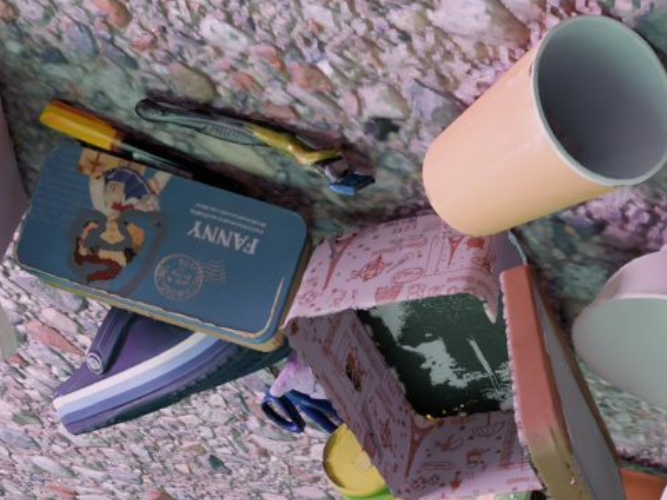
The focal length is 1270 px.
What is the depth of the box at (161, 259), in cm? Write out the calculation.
Edges: (28, 204), (296, 286)
Physical size ≈ 17.2 cm
Apparent size = √((296 - 28)² + (286 - 204)²) = 280 px
Depth = focal length × physical size / apparent size = 1270 × 17.2 / 280 = 78.0 cm
